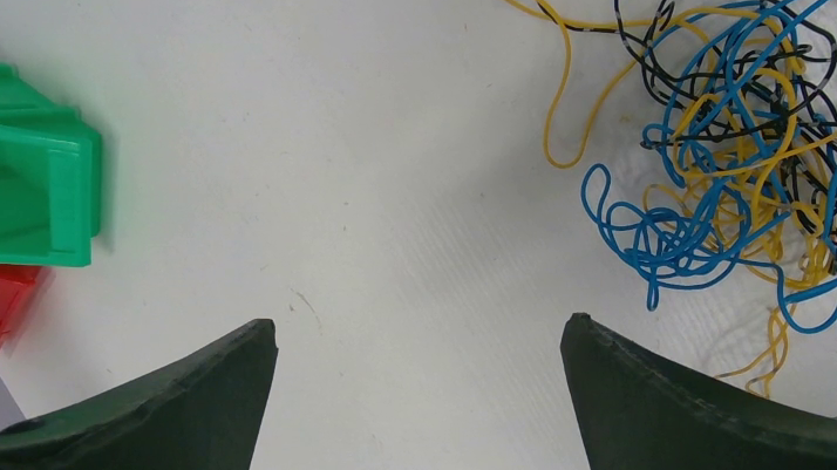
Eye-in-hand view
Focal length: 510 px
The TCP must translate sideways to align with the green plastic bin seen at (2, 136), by 303 mm left.
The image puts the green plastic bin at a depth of 363 mm.
